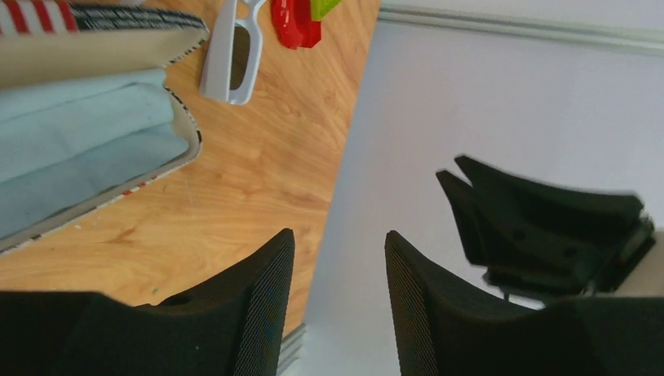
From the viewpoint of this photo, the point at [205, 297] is 7.7 centimetres away.
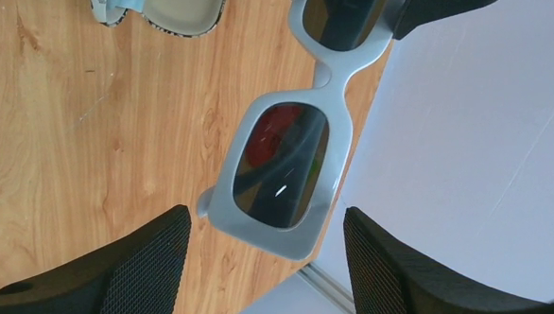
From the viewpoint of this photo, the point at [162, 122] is 36.2 centimetres away.
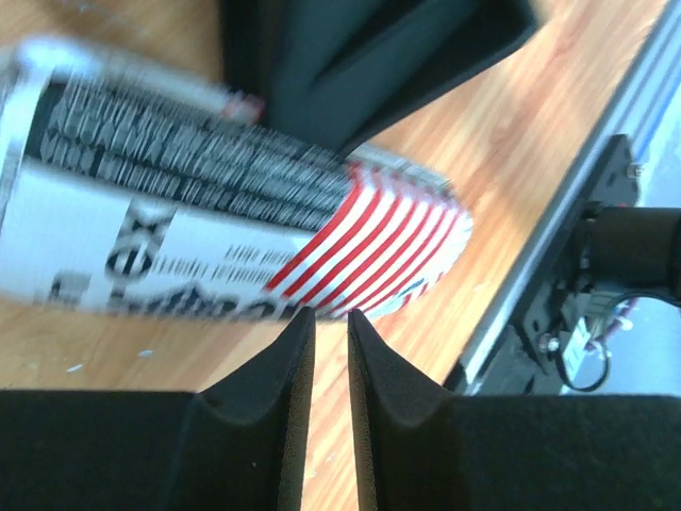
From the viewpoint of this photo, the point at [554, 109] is 31.0 centimetres away.
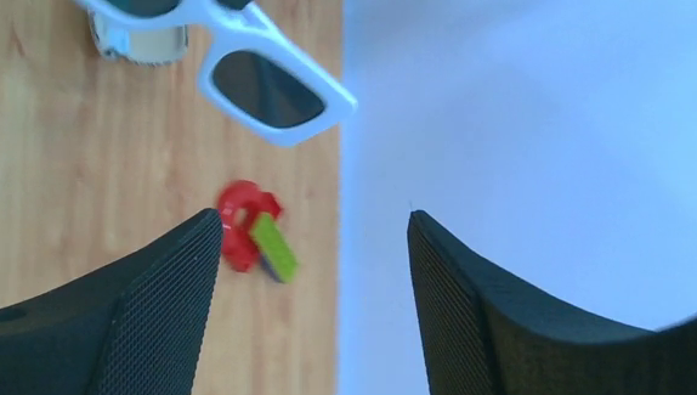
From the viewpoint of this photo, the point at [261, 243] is 59.4 centimetres away.
